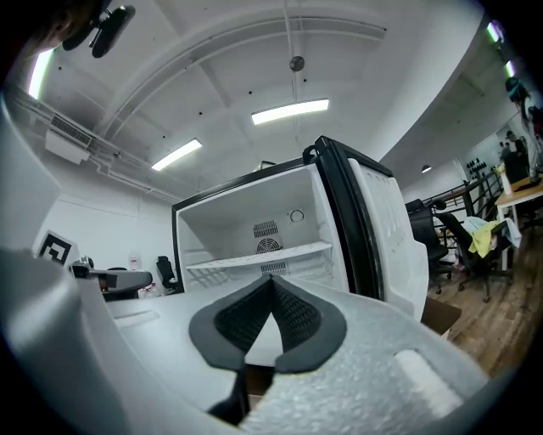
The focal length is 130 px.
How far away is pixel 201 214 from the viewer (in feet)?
1.071

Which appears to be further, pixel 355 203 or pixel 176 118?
pixel 176 118

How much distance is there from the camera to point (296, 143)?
11.140ft

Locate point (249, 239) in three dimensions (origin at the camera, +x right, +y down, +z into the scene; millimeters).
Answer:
(-78, 94, 448)

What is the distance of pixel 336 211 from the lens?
0.196 metres

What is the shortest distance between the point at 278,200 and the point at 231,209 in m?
0.132

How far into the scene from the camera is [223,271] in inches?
16.27

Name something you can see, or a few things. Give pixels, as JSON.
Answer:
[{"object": "shelf", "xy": [259, 256]}]

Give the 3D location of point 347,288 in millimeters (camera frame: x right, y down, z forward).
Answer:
(123, 123, 172)

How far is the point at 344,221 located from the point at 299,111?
2.096m

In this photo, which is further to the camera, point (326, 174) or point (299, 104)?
point (299, 104)

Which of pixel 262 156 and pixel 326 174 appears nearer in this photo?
pixel 326 174

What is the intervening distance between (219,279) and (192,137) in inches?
128.94

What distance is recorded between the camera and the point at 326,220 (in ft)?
0.716

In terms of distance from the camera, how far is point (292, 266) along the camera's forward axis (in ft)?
1.288

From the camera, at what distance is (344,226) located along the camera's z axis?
171 millimetres

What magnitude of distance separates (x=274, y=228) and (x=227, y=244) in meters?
0.190

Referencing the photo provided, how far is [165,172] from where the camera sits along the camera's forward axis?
2692 mm
